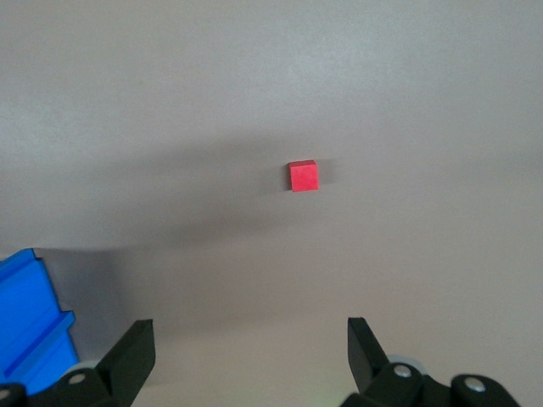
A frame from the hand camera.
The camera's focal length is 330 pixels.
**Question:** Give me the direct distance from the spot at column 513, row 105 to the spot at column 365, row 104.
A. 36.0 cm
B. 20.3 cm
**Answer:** B

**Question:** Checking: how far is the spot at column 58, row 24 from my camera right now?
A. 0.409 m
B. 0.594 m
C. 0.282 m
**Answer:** A

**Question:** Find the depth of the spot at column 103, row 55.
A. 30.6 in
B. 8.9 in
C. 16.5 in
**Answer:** C

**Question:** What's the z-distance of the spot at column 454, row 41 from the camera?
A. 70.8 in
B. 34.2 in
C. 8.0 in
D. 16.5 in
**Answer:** D

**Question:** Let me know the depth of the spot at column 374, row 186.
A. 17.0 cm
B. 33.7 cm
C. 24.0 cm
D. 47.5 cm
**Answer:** D

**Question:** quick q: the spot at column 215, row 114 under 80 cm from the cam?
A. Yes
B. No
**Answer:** A

